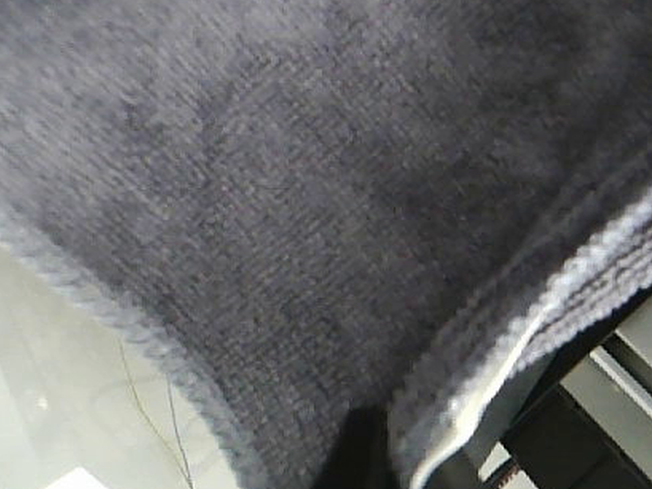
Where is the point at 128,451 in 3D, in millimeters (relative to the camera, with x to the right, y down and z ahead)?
(-199, 211, 817)

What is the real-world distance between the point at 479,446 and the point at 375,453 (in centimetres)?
23.3

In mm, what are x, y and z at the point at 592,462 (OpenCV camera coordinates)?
(114, 94, 330)

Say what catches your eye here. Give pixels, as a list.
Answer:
- towel [362, 123]

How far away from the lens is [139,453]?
82.8 centimetres

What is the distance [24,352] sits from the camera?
856 mm

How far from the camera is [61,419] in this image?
0.800 m

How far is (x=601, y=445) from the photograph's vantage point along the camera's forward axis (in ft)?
1.088

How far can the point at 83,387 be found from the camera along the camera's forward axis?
2.802 ft

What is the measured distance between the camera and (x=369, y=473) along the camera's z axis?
0.095 m

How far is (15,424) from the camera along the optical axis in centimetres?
79.0

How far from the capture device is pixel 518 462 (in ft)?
1.126
